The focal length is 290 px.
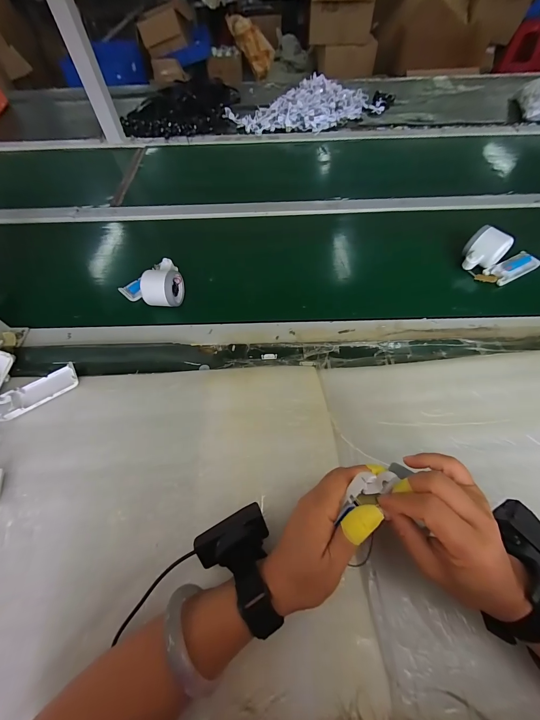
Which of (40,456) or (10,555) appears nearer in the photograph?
(10,555)

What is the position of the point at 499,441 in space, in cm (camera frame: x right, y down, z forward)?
(28.8, 10.3, 36.5)

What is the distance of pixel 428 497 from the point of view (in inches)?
8.82

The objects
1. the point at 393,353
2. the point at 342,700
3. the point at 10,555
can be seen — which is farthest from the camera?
the point at 393,353

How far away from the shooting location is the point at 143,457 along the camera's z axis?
1.143 ft

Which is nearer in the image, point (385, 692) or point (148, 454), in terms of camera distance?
point (385, 692)

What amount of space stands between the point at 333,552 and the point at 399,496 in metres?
0.07

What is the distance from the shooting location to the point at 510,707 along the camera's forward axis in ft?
0.82

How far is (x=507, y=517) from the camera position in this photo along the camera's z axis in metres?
0.27

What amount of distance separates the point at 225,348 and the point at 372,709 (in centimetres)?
40.2

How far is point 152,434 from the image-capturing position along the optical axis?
1.183ft

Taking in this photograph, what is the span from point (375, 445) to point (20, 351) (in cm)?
53.4

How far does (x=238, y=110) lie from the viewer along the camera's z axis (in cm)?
89.1

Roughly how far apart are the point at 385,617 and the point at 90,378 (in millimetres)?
450

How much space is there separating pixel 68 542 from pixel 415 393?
450 mm

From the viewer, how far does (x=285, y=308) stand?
0.49 meters

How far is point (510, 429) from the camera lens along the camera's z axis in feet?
1.22

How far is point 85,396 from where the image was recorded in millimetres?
390

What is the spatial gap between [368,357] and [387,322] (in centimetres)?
7.3

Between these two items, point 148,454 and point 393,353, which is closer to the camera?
point 148,454

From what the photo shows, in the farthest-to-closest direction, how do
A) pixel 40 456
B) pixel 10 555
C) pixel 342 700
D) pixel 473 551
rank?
pixel 40 456 → pixel 10 555 → pixel 342 700 → pixel 473 551

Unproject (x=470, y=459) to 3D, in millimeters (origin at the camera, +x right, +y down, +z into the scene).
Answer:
(248, 123, 359)

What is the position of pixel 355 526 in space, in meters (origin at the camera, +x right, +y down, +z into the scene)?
(0.068, 0.133, 0.232)
